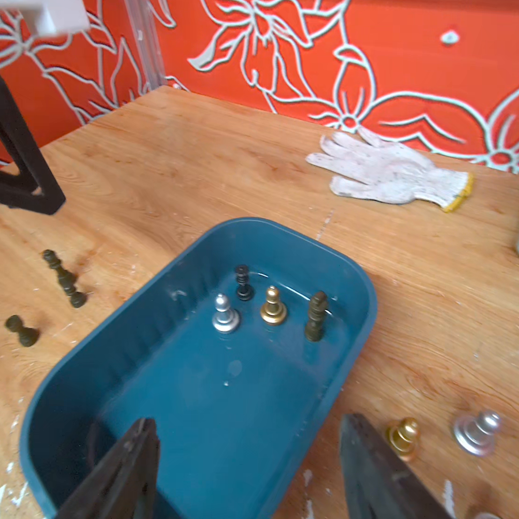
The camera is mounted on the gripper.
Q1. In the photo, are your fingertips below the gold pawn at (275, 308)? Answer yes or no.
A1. yes

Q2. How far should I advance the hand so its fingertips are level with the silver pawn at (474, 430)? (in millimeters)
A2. about 82 millimeters

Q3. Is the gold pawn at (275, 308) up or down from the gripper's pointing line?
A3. down

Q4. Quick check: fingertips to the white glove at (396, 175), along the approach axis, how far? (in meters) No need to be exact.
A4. about 0.37 meters

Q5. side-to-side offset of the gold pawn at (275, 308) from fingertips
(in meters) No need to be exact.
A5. right: 0.02 meters

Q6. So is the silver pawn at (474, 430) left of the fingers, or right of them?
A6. right

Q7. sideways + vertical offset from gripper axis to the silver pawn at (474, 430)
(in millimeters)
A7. right: 155 millimeters, then down: 112 millimeters

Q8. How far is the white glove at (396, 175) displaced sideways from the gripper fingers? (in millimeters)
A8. right: 199 millimeters

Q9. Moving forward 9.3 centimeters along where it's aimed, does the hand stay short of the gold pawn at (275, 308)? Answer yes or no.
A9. yes

